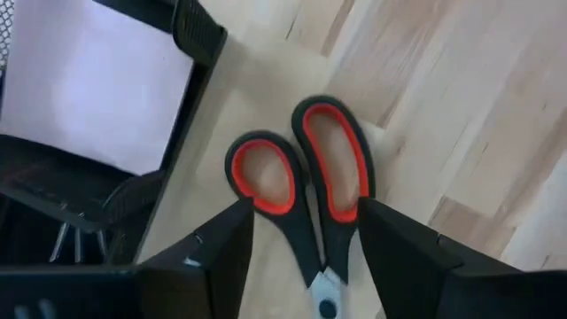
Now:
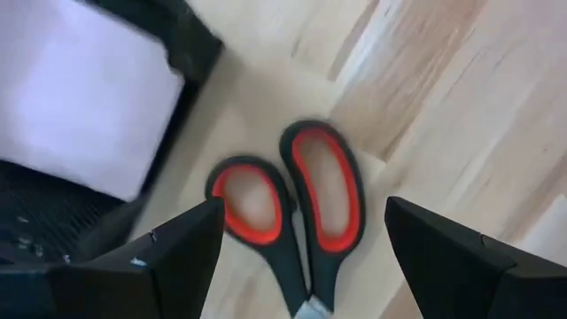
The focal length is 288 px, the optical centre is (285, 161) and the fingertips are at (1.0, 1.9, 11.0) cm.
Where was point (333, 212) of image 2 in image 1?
[343, 181]
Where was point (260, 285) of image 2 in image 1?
[275, 252]
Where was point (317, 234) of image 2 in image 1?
[329, 206]
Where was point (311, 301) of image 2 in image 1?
[325, 272]
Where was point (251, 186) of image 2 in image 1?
[266, 161]
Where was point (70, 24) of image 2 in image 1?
[94, 22]
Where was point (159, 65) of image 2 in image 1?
[171, 53]
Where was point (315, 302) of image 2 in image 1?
[330, 273]
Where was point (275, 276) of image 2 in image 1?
[290, 246]
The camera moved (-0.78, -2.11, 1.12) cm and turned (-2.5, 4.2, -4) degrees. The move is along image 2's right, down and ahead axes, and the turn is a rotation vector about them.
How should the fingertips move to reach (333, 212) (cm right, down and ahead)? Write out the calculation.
Same point in image 1: (343, 181)
Lens distortion: small
Corrected for the turn = (343, 181) rotated by (2.5, -4.2, 4) degrees = (320, 171)
Shift in y = 171 - 212 = -41 px
Pixels from centre = 171 - 161 = 10 px
Depth = (focal length · move down - pixels from centre · move ahead) / shift = (288 · (-2.11) - 10 · 1.12) / (-41) = (-607.68 - 11.2) / (-41) = -618.88 / (-41) = 15.1 cm
Right of the camera = (x - centre x) · depth / focal length = (333 - 285) · 15.1 / 288 = 2.5 cm
Down from the camera = (y - centre y) · depth / focal length = (212 - 161) · 15.1 / 288 = 2.7 cm
Offset = (right, down, depth) - fingertips = (2.5, 2.7, 15.1) - (1.0, 1.9, 11.0) = (1.5, 0.8, 4.1) cm
Would closing now pinch that exact spot? no
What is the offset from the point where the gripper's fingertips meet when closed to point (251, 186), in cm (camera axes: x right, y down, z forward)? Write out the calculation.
Same point in image 1: (266, 161)
Lens distortion: small
Corrected for the turn = (266, 161) rotated by (2.5, -4.2, 4) degrees = (245, 146)
Shift in y = 146 - 186 = -40 px
Pixels from centre = 146 - 161 = -15 px
Depth = (focal length · move down - pixels from centre · move ahead) / shift = (288 · (-2.11) - (-15) · 1.12) / (-40) = (-607.68 - (-16.8)) / (-40) = -590.88 / (-40) = 14.8 cm
Right of the camera = (x - centre x) · depth / focal length = (251 - 285) · 14.8 / 288 = -1.7 cm
Down from the camera = (y - centre y) · depth / focal length = (186 - 161) · 14.8 / 288 = 1.3 cm
Offset = (right, down, depth) - fingertips = (-1.7, 1.3, 14.8) - (1.0, 1.9, 11.0) = (-2.7, -0.6, 3.8) cm
Would closing now pinch that exact spot? no
